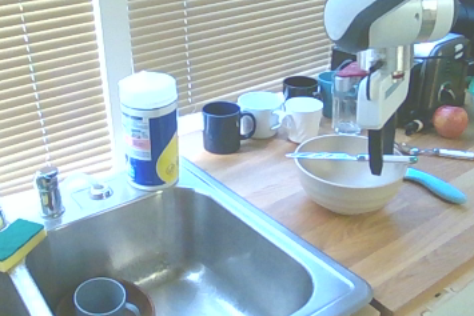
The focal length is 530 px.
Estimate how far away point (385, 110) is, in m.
0.816
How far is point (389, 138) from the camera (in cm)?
92.8
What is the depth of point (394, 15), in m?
0.701
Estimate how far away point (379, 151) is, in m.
0.848
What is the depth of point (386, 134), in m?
0.928
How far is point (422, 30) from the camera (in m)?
0.714
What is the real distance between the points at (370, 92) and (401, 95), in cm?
14.6
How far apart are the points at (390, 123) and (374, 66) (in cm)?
16.1
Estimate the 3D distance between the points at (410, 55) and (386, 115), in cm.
10.0
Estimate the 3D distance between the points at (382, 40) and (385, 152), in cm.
29.2
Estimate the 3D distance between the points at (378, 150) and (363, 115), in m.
0.084
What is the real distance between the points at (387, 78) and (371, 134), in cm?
9.3
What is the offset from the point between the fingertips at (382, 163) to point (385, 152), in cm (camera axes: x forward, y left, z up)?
3.2, -1.8, 1.6
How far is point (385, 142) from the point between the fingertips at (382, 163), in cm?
4.7
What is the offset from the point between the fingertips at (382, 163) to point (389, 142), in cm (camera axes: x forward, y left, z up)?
2.2, -2.1, 3.6
